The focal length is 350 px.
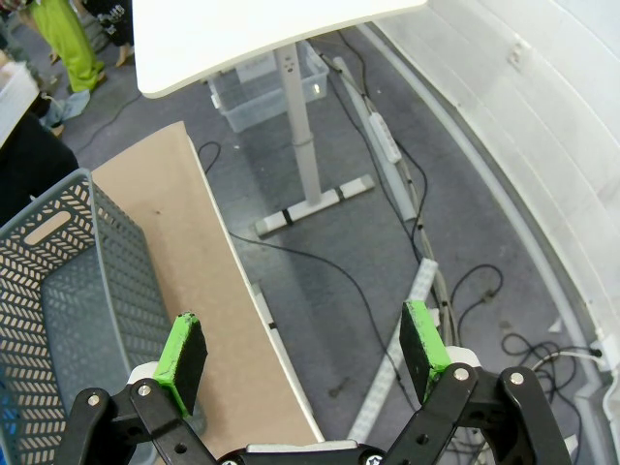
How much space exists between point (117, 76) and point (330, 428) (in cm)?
236.0

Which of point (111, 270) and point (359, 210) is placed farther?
point (359, 210)

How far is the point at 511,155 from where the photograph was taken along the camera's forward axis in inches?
47.75

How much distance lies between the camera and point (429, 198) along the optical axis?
4.517 ft

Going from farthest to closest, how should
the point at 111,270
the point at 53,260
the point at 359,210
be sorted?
the point at 359,210
the point at 53,260
the point at 111,270

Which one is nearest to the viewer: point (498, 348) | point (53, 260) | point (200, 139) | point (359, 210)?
point (53, 260)

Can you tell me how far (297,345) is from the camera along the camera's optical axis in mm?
1221

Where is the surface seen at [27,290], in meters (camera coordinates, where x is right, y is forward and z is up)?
(-0.399, 0.380, -0.066)

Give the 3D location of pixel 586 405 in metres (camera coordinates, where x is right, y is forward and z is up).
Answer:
(1.109, 0.979, -0.650)

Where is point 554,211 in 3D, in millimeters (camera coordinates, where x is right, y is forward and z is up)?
(912, 1086, 118)

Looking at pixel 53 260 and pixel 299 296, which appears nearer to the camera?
pixel 53 260

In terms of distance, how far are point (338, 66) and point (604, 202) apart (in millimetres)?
1416

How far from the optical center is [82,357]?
0.369 metres

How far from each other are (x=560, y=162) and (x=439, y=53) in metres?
0.734

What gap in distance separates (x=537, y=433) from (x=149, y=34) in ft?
2.766

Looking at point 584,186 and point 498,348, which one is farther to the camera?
point 498,348

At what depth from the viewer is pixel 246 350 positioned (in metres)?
0.356

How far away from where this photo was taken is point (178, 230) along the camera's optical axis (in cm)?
41.7

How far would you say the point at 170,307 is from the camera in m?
0.382

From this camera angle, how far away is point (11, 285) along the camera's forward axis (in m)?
0.348

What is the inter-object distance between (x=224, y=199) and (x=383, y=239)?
0.684m

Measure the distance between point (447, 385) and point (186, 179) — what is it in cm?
42.8

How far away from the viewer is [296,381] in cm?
116.2
